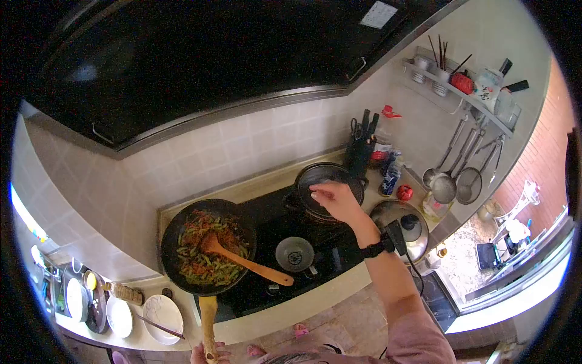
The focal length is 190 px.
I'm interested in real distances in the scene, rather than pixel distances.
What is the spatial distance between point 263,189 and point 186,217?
0.32 metres

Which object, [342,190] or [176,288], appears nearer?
[342,190]

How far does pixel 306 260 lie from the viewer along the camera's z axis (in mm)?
554

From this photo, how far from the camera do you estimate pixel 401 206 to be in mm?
710

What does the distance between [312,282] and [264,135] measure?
539mm

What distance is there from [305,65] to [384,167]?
538 millimetres

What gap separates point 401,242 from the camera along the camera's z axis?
0.30 meters

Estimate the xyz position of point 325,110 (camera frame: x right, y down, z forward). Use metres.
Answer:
(0.119, -0.257, 0.701)

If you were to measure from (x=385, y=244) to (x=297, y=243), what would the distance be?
315 mm

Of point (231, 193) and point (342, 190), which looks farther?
point (231, 193)

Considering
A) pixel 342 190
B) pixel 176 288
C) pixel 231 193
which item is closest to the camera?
pixel 342 190

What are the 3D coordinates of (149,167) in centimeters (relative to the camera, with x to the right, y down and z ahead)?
(-48.8, -2.9, 48.3)

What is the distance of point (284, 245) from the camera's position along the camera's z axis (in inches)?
22.29

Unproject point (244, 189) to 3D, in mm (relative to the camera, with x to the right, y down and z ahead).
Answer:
(-202, 54, 725)

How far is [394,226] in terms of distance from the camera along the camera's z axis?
0.30 metres

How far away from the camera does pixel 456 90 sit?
0.40m

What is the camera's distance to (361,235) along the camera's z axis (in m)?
0.34

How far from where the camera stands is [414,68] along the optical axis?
0.51m

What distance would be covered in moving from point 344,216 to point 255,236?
0.34m

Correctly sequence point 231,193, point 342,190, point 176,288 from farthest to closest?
1. point 231,193
2. point 176,288
3. point 342,190

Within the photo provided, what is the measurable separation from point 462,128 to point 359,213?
494mm

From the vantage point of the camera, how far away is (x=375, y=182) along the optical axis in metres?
0.78
